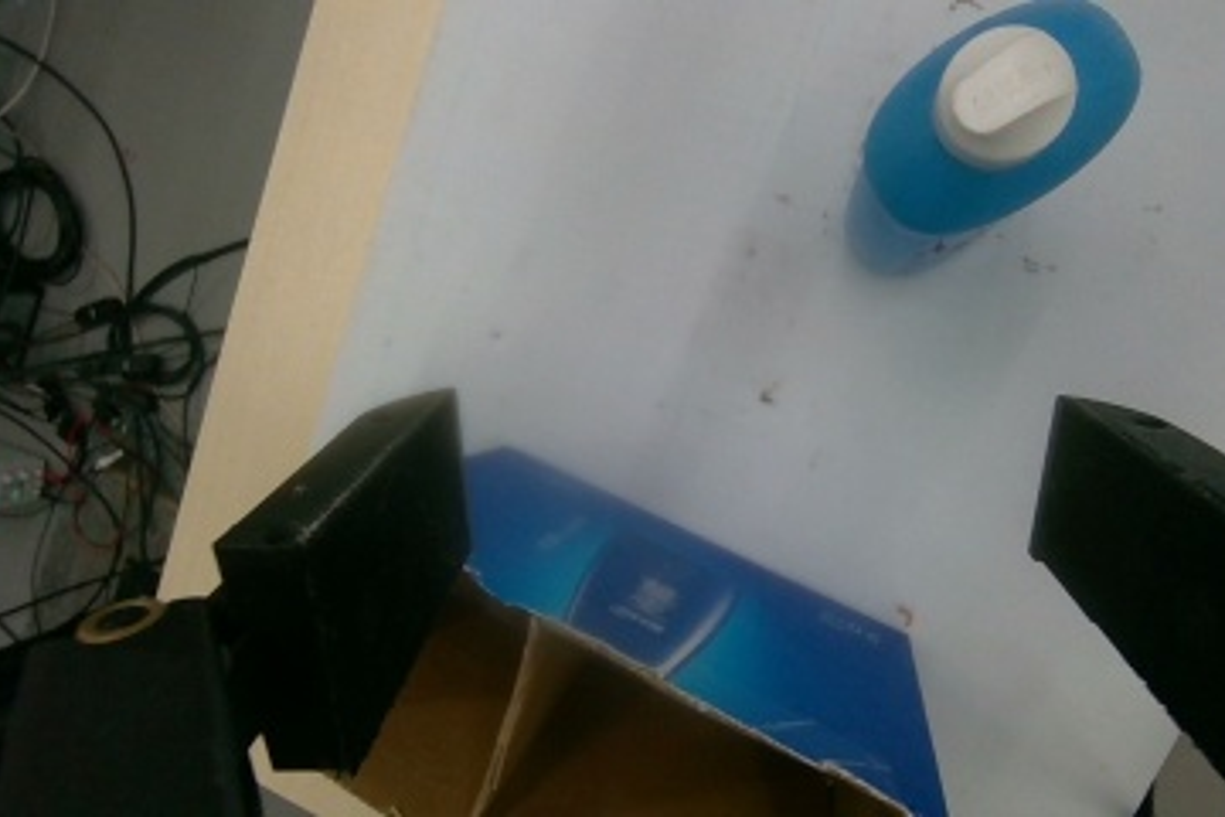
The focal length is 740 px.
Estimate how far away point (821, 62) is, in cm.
36.9
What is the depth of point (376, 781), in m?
0.284
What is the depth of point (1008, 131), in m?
0.182
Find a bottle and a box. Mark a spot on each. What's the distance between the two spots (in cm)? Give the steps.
Bottle: pixel (974, 144), depth ≈ 18.6 cm
Box: pixel (689, 641), depth ≈ 28.5 cm
Difference in the image plane ≈ 17.2 cm
Depth difference = 28.5 − 18.6 = 9.9 cm
Distance = √(difference in the image plane² + depth difference²) = √(17.2² + 9.9²) = 19.8 cm
